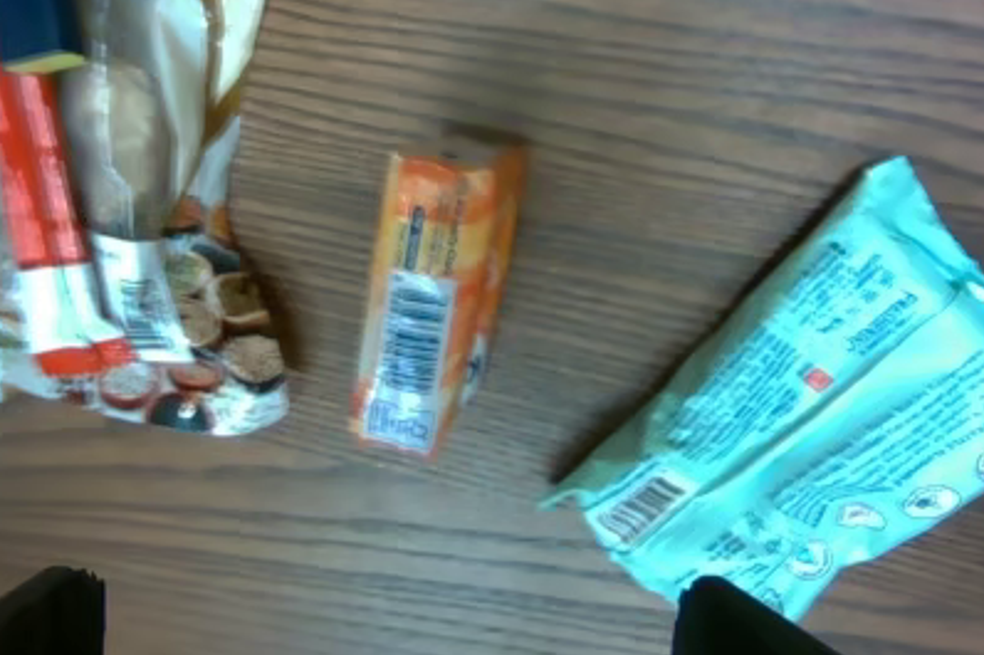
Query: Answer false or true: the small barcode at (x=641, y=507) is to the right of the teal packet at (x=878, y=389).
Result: false
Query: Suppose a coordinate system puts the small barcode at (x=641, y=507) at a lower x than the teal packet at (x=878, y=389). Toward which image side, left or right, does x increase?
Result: right
